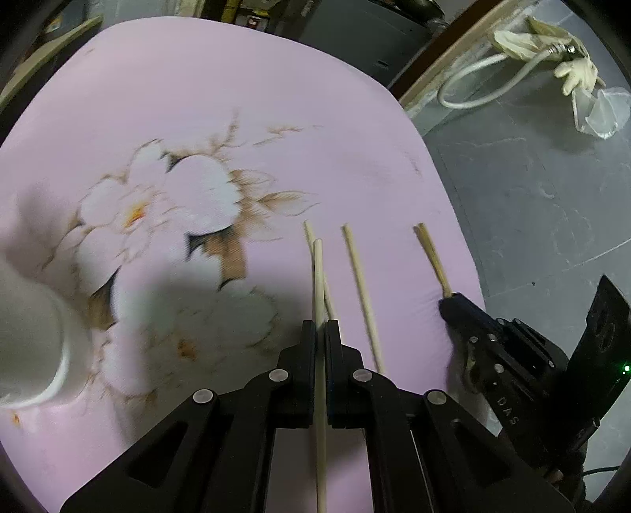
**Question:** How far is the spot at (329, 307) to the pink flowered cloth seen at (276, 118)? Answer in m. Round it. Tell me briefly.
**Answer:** Somewhere around 0.16 m.

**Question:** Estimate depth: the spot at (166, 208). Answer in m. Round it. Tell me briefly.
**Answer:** Approximately 0.12 m.

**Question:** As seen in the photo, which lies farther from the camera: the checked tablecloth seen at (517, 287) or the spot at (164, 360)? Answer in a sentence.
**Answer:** The camera can't see the checked tablecloth from here.

